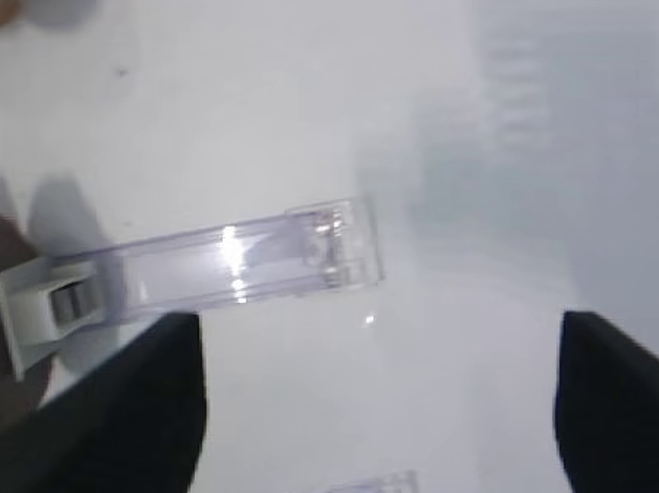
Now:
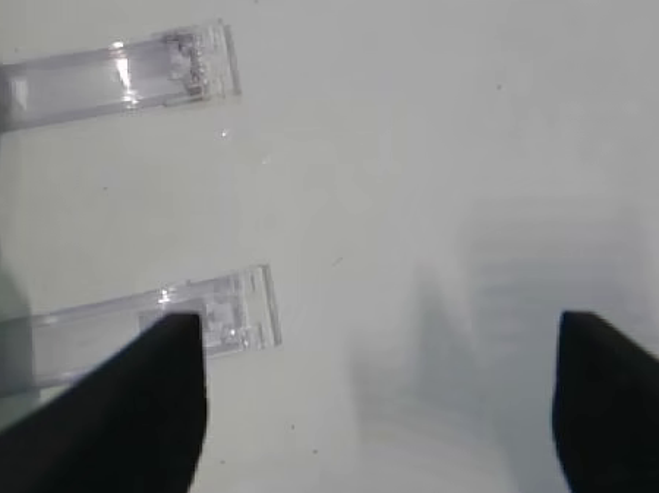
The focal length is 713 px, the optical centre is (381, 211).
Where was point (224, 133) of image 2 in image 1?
[369, 326]
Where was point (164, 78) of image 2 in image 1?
[299, 260]
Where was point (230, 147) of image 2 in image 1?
[376, 341]
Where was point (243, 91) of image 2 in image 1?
[390, 276]
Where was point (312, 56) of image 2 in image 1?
[470, 234]
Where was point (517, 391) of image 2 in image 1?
out of view
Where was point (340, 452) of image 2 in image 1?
out of view
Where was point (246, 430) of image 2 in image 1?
out of view
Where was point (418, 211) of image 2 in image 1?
hidden
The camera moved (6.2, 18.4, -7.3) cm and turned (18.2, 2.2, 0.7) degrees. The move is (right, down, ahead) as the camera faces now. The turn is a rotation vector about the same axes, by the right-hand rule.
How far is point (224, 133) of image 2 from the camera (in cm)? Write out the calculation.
Match in image 1: (369, 326)
Lens distortion: small
Corrected for the turn = (369, 326) rotated by (-18.2, -2.2, -0.7) degrees = (342, 581)
Disparity in y = 581 - 133 = 448 px
Pixels from centre = 581 - 211 = 370 px
Depth = (focal length * move down - pixels from centre * move ahead) / disparity = (713 * 18.4 - 370 * (-7.3)) / 448 = (13119.2 - (-2701)) / 448 = 15820.2 / 448 = 35.3 cm
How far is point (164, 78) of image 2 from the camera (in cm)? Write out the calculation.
Match in image 1: (299, 260)
Lens distortion: small
Corrected for the turn = (299, 260) rotated by (-18.2, -2.2, -0.7) degrees = (266, 503)
Disparity in y = 503 - 78 = 425 px
Pixels from centre = 503 - 211 = 292 px
Depth = (focal length * move down - pixels from centre * move ahead) / disparity = (713 * 18.4 - 292 * (-7.3)) / 425 = (13119.2 - (-2131.6)) / 425 = 15250.8 / 425 = 35.9 cm
